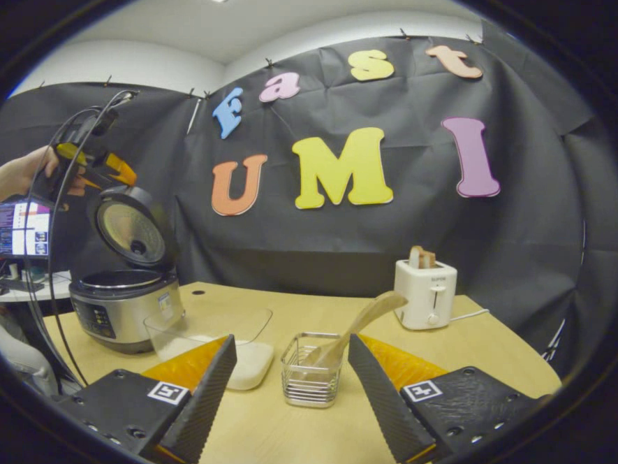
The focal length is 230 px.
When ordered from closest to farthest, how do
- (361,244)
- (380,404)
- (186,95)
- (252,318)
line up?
(380,404)
(252,318)
(361,244)
(186,95)

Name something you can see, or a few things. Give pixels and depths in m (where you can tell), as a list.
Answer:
- cable [49, 275]
- monitor [22, 228]
- white toaster [424, 294]: 0.453 m
- rice cooker [120, 315]: 0.291 m
- wooden spoon [359, 321]
- wire chopstick holder [310, 374]

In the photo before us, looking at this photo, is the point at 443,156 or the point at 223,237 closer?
the point at 443,156

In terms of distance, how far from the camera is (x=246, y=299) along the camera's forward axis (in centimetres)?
76.8

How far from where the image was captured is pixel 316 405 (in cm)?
22.7

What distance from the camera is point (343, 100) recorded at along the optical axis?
78.6 centimetres

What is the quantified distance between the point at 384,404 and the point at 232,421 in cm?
26.8

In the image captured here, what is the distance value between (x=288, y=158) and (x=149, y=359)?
0.886 metres

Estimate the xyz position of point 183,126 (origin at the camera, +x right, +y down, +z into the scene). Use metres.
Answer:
(-0.834, -0.867, 1.263)

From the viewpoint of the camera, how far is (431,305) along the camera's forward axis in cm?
44.7

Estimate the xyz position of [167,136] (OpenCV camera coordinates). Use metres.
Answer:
(-0.894, -0.749, 1.183)

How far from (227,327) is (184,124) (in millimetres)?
1521

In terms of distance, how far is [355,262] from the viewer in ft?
2.422

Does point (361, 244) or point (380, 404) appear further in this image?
point (361, 244)

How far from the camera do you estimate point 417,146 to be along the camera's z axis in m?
0.649

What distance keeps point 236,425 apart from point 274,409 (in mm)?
65

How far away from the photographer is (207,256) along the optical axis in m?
1.074

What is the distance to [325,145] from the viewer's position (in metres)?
0.808
